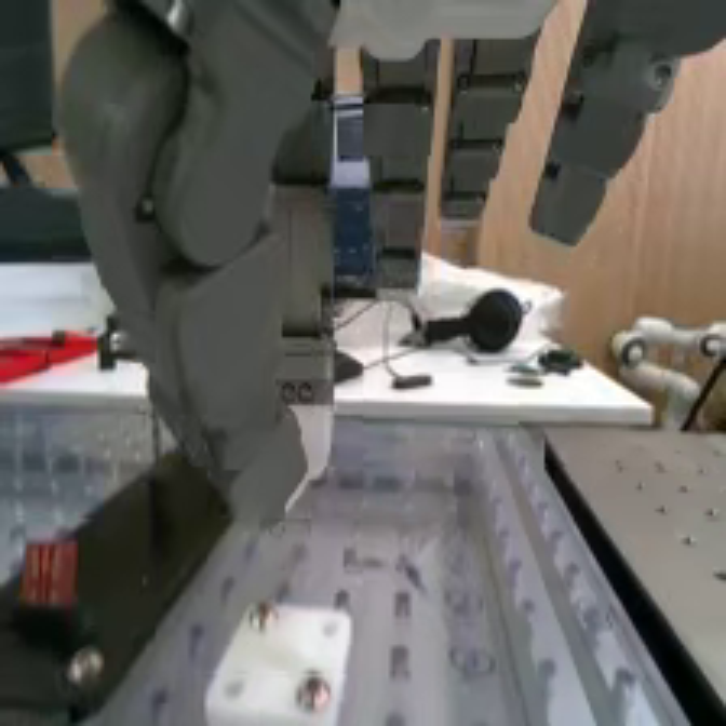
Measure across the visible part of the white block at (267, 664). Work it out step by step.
Physical size ≈ 4.0 cm
Opposite edges: (222, 664), (348, 664)
Apparent size = 348 - 222 = 126 px
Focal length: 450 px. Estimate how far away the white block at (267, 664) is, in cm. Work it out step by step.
Depth = focal length · physical size / apparent size = 450 · 4.0 / 126 = 14.3 cm
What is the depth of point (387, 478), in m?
0.28
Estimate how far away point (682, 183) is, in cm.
228.8
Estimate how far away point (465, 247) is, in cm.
244.8
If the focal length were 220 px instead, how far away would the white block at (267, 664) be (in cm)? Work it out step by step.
Depth = focal length · physical size / apparent size = 220 · 4.0 / 126 = 7.0 cm
